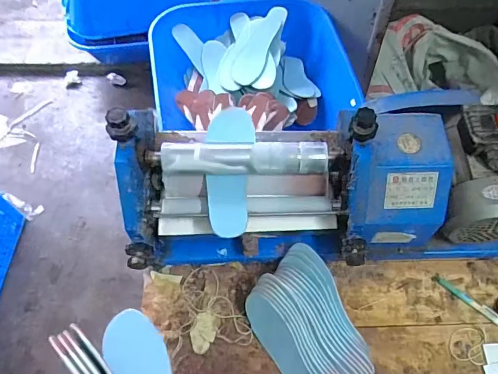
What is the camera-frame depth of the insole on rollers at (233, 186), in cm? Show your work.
Opposite edges: (229, 107), (229, 238)
Actual size parallel to the image plane ≈ 20.9 cm
Size in the image = 238 - 107 = 131 px
Focal length ≈ 420 px
Distance from the camera = focal length · actual size / size in the image = 420 · 20.9 / 131 = 67.0 cm
